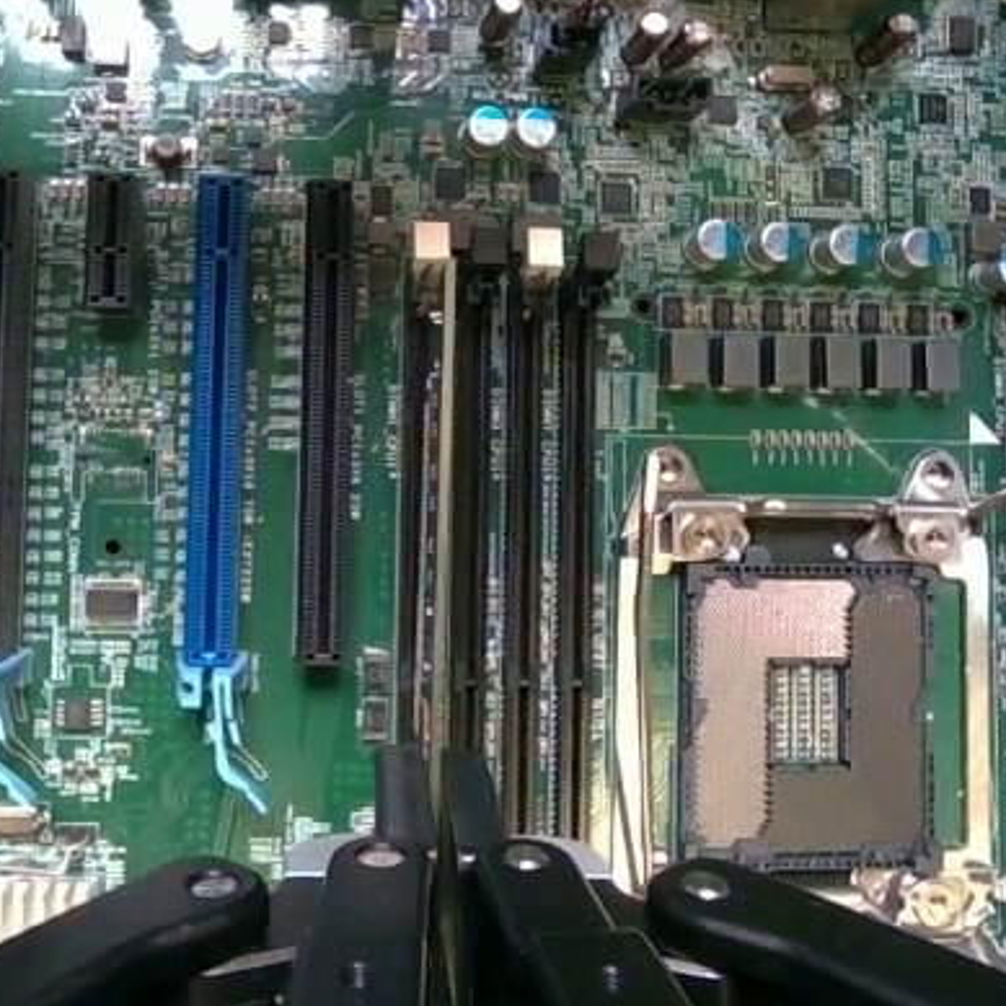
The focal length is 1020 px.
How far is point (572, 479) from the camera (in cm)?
19.9
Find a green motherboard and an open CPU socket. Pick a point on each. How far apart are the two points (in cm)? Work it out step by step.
Green motherboard: at (122, 438), depth ≈ 19.6 cm
Open CPU socket: at (810, 712), depth ≈ 20.0 cm
Gap across the image ≈ 14.5 cm
Depth gap = 20.0 - 19.6 = 0.4 cm
Straight-line distance = sqrt(gap across the image^2 + depth gap^2) = sqrt(14.5^2 + 0.4^2) = 14.5 cm
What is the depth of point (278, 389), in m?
0.198
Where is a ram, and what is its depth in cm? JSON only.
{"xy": [446, 546], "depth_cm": 19.5}
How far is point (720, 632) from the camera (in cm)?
19.9
